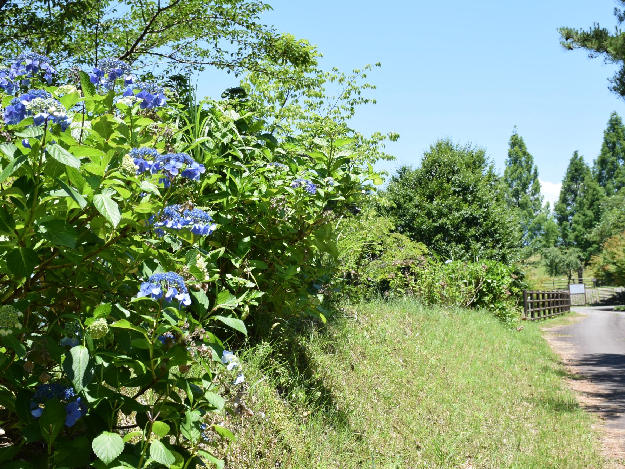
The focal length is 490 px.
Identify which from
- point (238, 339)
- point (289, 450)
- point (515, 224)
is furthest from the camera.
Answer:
point (515, 224)

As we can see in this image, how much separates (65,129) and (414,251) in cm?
991

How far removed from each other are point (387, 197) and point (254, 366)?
16.1 m

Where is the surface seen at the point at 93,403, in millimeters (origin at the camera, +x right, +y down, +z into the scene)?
(-800, 615, 1766)

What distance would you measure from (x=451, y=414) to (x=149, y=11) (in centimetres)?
965

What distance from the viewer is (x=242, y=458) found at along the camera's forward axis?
2.90 m

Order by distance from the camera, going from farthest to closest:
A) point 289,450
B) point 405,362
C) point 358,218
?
point 358,218, point 405,362, point 289,450

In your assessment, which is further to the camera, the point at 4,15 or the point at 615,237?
the point at 615,237

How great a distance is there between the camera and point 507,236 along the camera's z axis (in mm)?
18694

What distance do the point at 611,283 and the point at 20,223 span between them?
66.3 meters

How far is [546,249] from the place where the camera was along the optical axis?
67464 millimetres

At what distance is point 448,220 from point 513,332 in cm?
635

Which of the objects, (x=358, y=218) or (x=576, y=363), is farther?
(x=576, y=363)

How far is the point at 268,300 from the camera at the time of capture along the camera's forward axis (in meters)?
3.69

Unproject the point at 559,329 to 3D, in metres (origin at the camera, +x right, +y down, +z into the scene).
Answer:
(9.59, 3.66, 19.26)

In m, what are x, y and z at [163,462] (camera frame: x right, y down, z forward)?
(-0.51, 0.79, 1.68)

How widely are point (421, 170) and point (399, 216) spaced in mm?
2228

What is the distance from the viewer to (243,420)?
316cm

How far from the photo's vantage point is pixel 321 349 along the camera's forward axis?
487cm

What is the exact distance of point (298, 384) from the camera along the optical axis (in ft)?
13.2

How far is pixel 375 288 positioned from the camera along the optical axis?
8.56 metres

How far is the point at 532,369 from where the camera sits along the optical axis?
888 centimetres

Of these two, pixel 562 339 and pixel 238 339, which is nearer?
pixel 238 339
